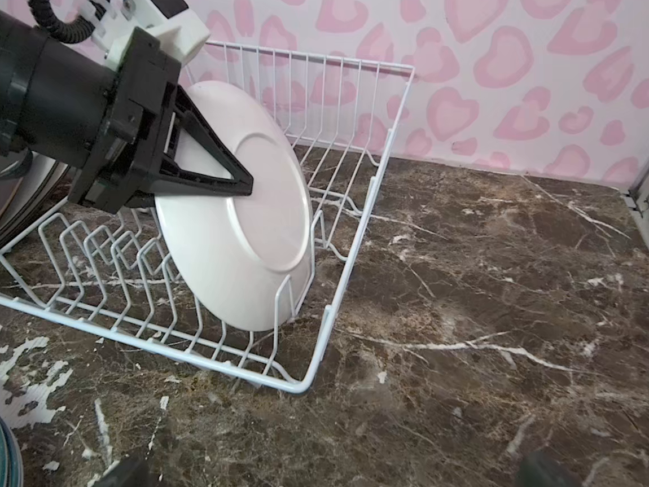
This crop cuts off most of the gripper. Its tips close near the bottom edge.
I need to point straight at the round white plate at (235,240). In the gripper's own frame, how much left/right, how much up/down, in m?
In the tool frame, pointing the fingers straight at the round white plate at (235,240) calls for a shift of 0.066 meters left and 0.024 meters down.
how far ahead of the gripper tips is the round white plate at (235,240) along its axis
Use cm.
The approach-axis offset between the TCP and the round white plate at (235,240) is 18.9 centimeters.
